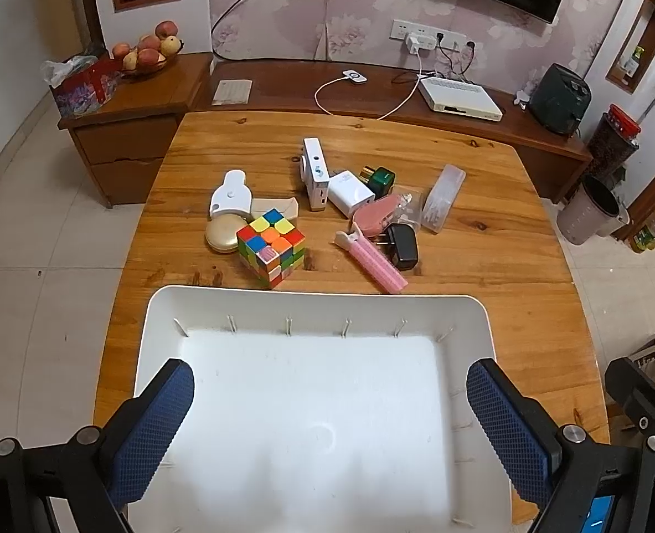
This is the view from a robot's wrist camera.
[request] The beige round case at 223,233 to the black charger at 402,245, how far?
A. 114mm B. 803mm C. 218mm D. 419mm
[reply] C
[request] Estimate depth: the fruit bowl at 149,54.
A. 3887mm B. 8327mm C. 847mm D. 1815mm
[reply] C
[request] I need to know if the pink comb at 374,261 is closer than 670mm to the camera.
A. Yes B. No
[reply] A
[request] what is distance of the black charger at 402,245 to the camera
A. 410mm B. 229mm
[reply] A
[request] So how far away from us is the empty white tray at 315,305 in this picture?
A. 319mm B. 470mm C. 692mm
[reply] A
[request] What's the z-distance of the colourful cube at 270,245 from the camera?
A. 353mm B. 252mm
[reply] A
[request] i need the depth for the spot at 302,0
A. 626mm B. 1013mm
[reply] B
